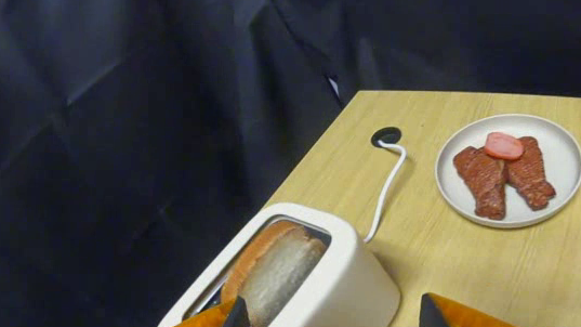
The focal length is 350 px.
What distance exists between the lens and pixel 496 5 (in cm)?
52.9

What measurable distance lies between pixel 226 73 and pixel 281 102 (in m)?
0.193

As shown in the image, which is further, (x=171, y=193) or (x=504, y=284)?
(x=171, y=193)

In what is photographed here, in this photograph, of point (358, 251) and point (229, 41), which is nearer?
point (358, 251)

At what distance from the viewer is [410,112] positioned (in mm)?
629

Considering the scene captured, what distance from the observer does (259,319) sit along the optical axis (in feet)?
0.780

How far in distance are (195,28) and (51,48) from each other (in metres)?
0.370

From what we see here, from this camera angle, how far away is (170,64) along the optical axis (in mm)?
783

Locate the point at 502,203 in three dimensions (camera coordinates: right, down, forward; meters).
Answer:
(0.247, 0.055, 0.363)

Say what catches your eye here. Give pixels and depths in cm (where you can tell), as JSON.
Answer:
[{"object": "white cord", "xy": [386, 184]}, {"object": "wooden counter", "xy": [580, 285], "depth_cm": 25.8}]

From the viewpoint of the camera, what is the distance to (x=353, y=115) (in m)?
0.714

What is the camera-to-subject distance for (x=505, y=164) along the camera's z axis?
15.67 inches

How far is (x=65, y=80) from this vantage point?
634 millimetres

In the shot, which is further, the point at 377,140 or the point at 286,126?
the point at 286,126

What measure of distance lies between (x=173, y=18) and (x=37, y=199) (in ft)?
1.893

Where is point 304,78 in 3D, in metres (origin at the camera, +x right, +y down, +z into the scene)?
(0.037, -0.280, 0.998)

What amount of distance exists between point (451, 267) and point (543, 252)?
11.1cm

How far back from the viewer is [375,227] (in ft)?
1.505
